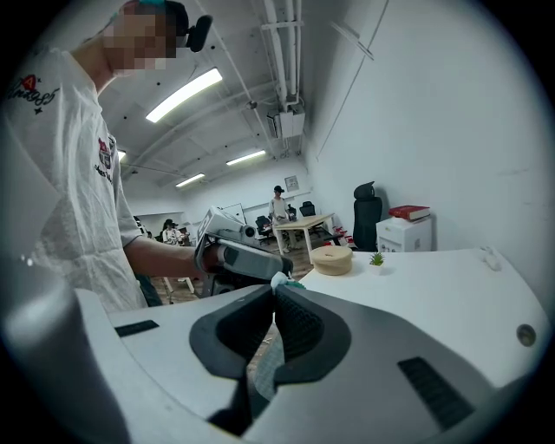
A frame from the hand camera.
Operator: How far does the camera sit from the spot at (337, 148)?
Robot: 186.6 centimeters.
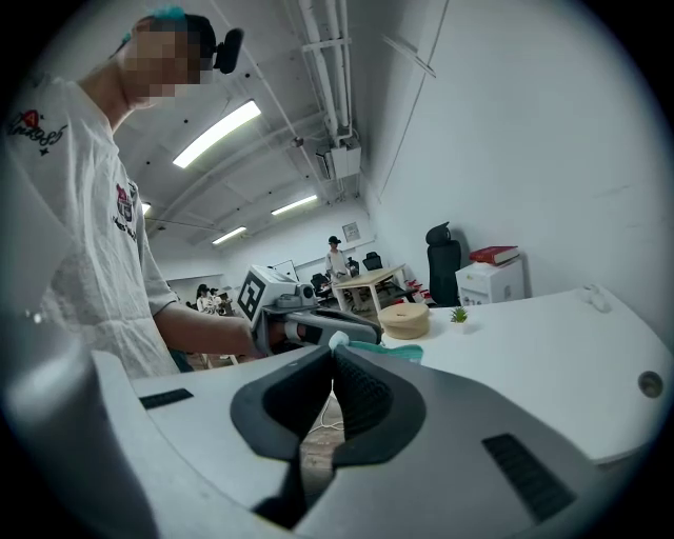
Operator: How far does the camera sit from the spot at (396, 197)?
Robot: 230.8 centimeters.
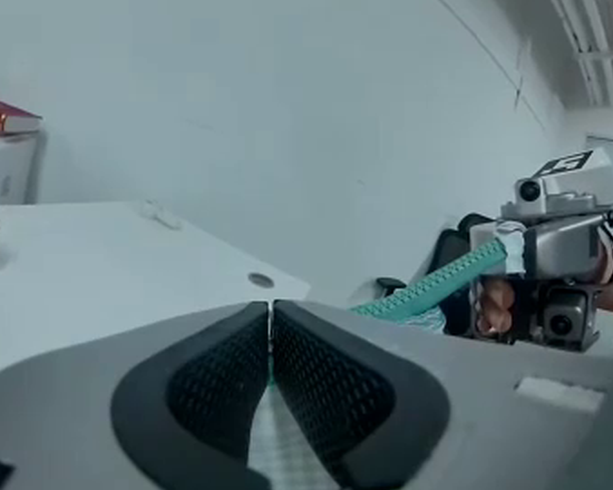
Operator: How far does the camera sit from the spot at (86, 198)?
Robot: 78.9 centimeters.
